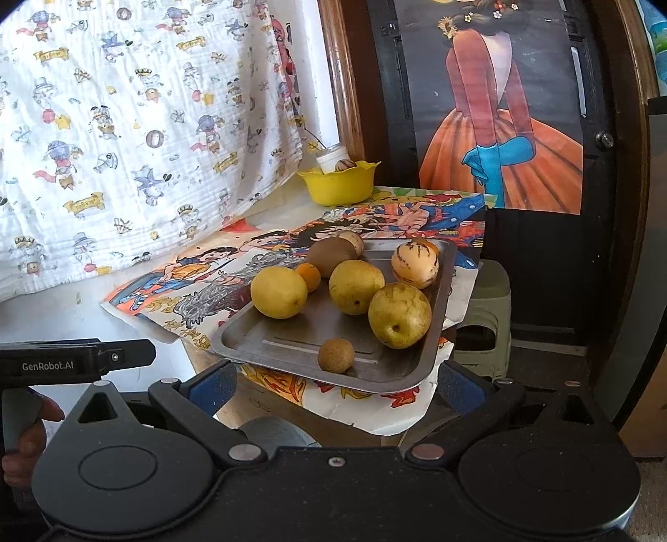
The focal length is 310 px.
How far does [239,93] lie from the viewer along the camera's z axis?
0.561 m

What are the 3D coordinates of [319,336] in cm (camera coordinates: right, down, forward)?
(-1.5, 4.5, 28.7)

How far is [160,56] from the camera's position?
1.297 feet

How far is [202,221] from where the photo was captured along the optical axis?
0.564 meters

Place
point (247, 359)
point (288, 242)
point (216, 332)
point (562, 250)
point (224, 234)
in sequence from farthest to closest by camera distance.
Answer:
point (562, 250), point (224, 234), point (288, 242), point (216, 332), point (247, 359)

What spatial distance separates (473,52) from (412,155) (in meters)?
0.449

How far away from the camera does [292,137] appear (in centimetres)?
75.7

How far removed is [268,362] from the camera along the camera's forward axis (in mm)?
238

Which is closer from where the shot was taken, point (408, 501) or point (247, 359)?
point (408, 501)

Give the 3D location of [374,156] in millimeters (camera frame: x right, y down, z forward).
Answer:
(122, -419, 932)

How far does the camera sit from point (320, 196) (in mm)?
773

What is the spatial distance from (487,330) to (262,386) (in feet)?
2.818

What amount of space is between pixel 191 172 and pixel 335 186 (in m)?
0.351

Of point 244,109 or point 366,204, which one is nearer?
point 244,109

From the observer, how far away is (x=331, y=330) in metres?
0.294

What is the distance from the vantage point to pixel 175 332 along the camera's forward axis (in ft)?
0.951

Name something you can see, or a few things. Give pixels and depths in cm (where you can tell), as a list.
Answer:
- yellow bowl (340,184): 73.1 cm
- white jar (332,159): 73.2 cm
- tray (292,355)

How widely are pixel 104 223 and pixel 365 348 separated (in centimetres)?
44.9
